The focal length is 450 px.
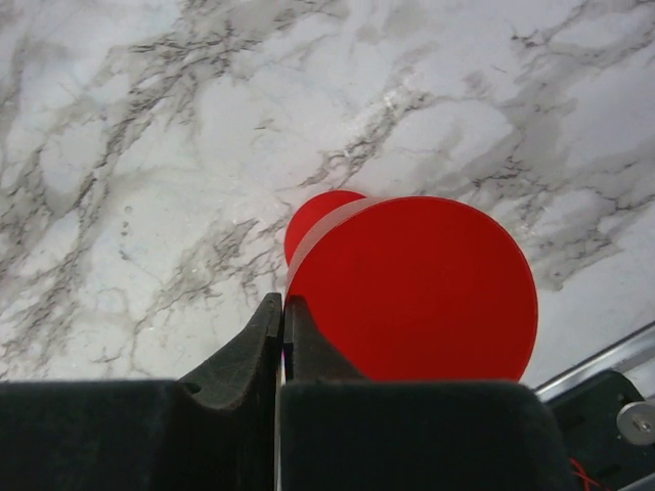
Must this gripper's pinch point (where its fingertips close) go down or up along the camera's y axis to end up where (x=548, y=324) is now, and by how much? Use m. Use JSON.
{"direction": "down", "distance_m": 0.033}

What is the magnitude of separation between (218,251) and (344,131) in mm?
125

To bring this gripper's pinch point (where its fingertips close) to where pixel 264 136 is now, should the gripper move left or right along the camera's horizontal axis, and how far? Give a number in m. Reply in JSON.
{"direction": "left", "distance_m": 0.031}

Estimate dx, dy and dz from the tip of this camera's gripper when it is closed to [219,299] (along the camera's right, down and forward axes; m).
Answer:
(-0.068, 0.021, 0.181)

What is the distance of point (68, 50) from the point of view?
1.048 feet

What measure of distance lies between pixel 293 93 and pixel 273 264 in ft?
0.395

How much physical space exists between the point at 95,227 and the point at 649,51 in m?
0.392

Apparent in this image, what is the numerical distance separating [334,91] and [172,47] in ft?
0.397

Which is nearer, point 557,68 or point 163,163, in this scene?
point 557,68

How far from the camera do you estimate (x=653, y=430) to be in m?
0.297

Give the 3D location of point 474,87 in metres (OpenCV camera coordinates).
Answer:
(0.094, -0.102, 0.290)

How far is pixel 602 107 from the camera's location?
282 mm

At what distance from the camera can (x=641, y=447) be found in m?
0.300

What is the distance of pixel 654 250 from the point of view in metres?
0.290

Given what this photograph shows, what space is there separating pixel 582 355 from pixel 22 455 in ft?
1.116

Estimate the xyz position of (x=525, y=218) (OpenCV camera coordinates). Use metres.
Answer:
(0.129, -0.018, 0.296)

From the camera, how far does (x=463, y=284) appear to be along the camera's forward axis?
148mm

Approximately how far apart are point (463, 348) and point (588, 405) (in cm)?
21.2

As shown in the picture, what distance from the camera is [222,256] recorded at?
1.067 ft

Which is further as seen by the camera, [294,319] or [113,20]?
[113,20]

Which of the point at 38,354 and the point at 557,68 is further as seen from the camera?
the point at 38,354

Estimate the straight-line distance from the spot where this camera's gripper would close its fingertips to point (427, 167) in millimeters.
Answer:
185

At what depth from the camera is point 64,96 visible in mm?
324

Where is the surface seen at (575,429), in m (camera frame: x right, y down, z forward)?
(0.166, 0.123, 0.303)

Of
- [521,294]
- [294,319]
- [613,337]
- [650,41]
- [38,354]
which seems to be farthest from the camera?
[38,354]

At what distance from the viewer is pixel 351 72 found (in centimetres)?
29.7

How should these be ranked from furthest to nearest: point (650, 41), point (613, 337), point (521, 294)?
1. point (613, 337)
2. point (650, 41)
3. point (521, 294)
